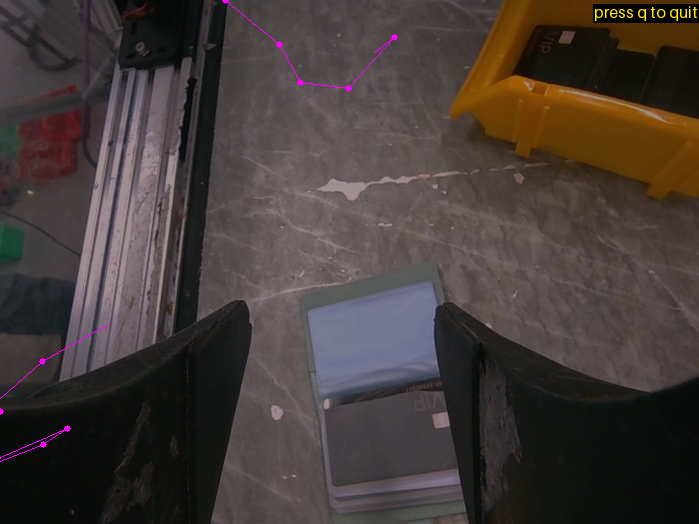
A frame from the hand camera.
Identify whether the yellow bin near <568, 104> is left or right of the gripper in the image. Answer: right
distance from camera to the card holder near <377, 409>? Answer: 10.8 inches
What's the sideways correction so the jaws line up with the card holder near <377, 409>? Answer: right: 0.6 inches
